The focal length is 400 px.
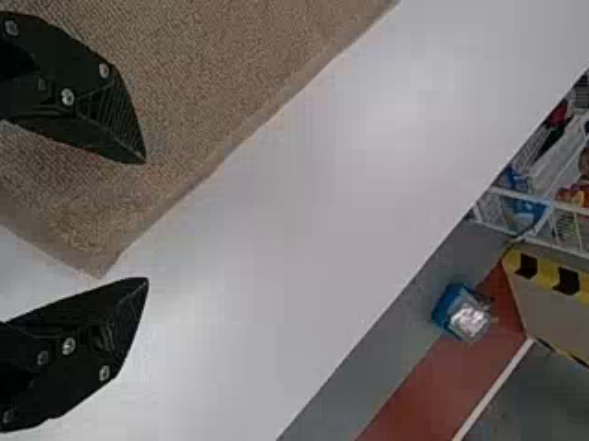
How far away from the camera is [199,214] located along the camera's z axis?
0.786 feet

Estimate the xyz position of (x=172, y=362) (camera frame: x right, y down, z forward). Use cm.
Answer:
(-8.0, 9.3, 25.9)

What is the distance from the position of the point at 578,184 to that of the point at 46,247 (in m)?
1.651

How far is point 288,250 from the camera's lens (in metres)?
0.284

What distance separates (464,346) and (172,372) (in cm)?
220.3

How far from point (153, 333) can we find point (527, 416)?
3.470 metres

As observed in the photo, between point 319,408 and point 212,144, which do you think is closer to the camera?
point 212,144

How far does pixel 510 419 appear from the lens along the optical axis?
2.754m

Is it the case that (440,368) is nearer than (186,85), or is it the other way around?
(186,85)

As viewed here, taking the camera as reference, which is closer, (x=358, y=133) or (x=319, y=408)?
(x=358, y=133)

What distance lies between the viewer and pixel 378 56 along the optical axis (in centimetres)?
27.8

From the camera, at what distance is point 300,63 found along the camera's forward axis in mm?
247

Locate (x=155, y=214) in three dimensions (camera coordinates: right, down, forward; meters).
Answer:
(-0.078, -0.004, 0.223)

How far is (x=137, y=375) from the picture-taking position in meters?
0.247

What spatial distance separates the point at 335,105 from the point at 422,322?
1.758 meters

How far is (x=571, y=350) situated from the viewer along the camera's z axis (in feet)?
7.295

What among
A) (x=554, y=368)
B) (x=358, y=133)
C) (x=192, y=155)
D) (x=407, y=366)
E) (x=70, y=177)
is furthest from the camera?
(x=554, y=368)

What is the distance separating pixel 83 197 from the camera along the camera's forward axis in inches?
7.93

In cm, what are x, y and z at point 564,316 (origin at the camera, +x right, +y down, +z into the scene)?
(136.7, 49.0, 202.9)

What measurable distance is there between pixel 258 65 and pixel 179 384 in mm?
212

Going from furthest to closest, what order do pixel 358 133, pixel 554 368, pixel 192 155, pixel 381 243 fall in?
pixel 554 368 → pixel 381 243 → pixel 358 133 → pixel 192 155

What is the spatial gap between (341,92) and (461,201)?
0.588ft

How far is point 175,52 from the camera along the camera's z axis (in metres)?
0.206
